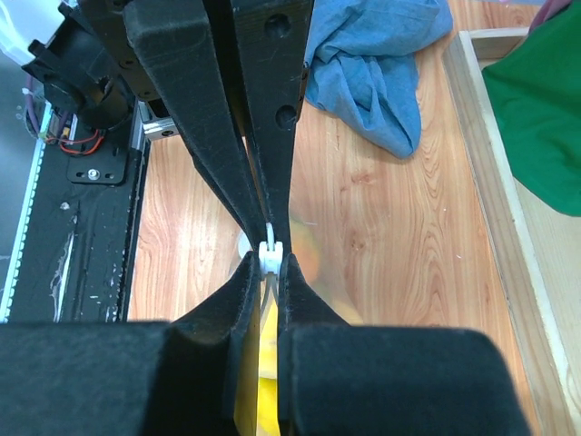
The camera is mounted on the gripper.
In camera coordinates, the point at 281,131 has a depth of 12.7 cm.
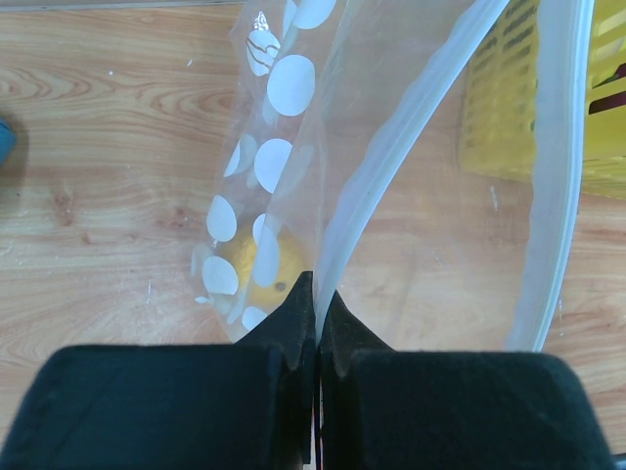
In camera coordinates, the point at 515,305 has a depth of 40.4 cm.
